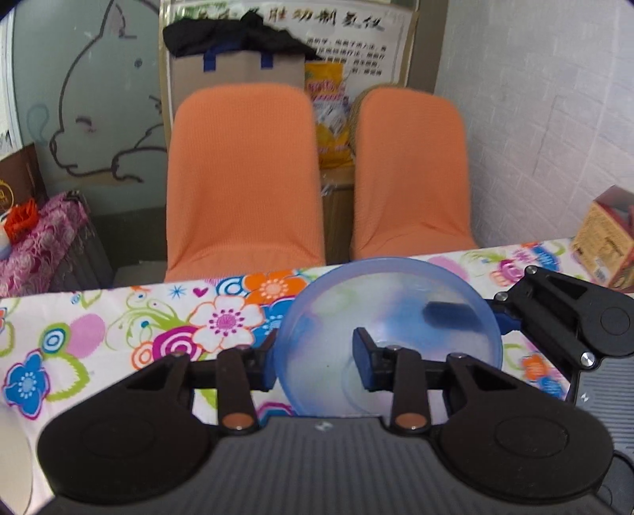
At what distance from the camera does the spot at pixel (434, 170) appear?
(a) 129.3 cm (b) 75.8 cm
b

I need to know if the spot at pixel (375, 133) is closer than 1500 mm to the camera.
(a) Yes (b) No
a

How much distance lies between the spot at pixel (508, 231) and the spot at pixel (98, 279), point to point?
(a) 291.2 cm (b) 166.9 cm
b

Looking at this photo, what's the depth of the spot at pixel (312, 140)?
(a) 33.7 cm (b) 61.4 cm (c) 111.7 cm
b

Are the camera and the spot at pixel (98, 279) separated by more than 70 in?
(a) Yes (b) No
b

